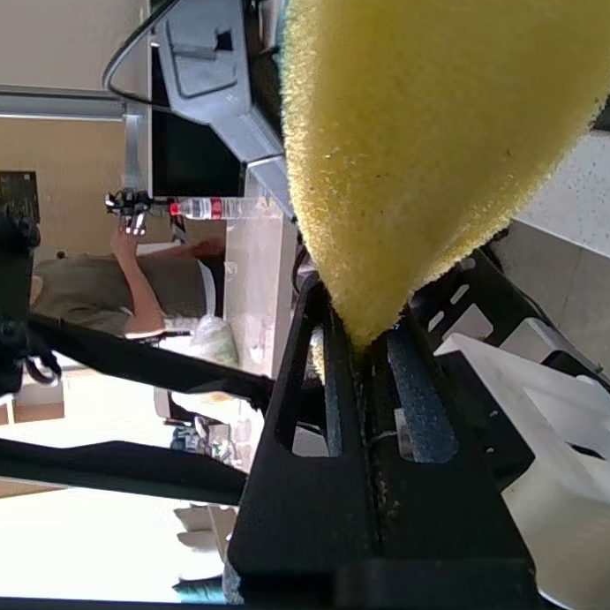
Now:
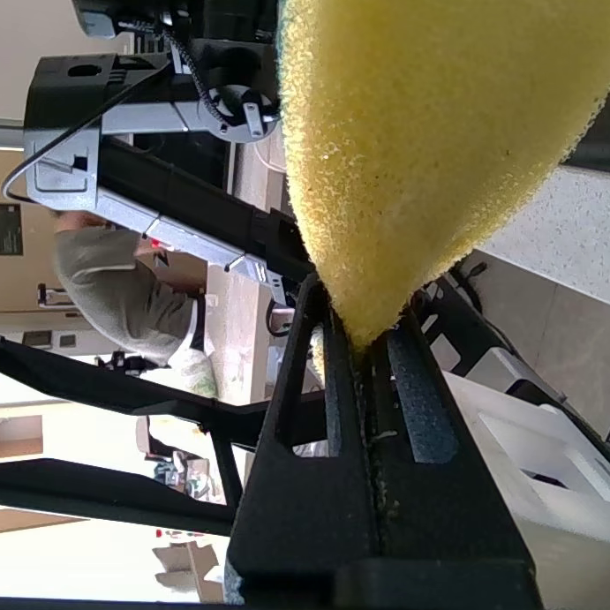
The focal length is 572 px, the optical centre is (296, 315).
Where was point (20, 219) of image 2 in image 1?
[36, 187]
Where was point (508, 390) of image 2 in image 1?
[544, 361]
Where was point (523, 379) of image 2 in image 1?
[558, 350]
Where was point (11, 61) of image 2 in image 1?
[26, 25]
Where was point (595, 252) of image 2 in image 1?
out of view
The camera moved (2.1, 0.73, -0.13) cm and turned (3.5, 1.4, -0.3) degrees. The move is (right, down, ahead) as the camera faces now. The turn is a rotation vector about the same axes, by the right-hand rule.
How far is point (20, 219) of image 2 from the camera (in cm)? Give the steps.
In image 1: (36, 187)
Lens distortion: small
Without the rotation = (36, 187) rotated by (-3.5, -1.4, 0.3) degrees = (23, 221)
Parallax in x = 23 - 20 = 3 px, too small to triangulate
Estimated depth: about 321.2 cm
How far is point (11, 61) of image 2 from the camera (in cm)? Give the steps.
In image 1: (26, 25)
Lens distortion: small
Without the rotation = (26, 25) rotated by (-3.5, -1.4, 0.3) degrees = (18, 63)
Parallax in x = 18 - 11 = 7 px, too small to triangulate
Estimated depth: about 153.5 cm
